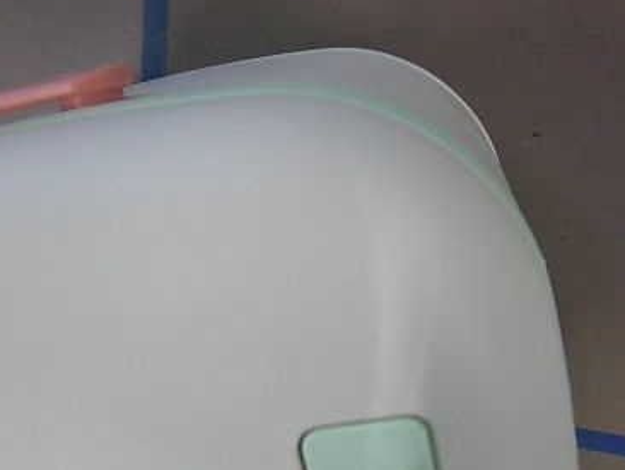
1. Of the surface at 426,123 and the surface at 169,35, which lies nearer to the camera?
the surface at 426,123
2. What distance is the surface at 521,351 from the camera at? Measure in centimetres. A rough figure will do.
15 cm
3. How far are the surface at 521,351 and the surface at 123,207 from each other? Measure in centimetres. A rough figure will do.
8 cm
